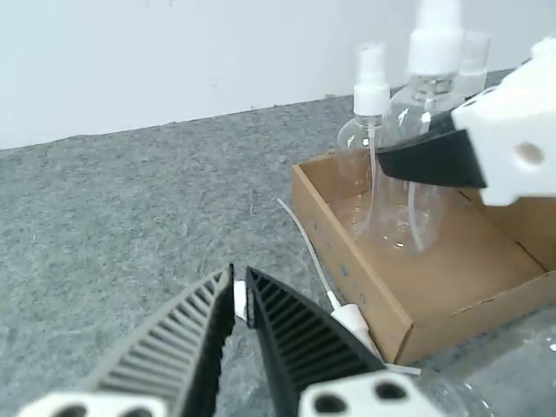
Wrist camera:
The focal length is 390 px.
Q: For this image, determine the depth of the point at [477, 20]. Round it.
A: 17 in
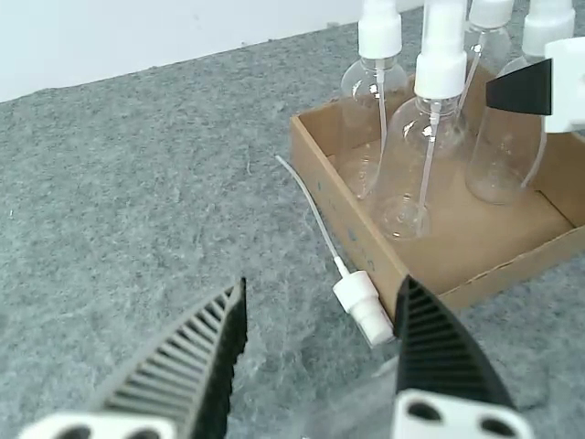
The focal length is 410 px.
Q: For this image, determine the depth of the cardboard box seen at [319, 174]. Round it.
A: 9 in
